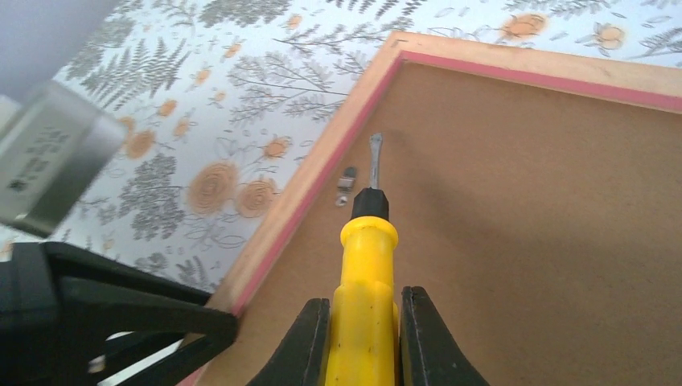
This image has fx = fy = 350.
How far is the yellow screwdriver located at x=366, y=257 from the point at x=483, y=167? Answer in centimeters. 9.6 cm
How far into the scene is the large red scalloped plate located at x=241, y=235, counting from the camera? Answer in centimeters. Not in frame
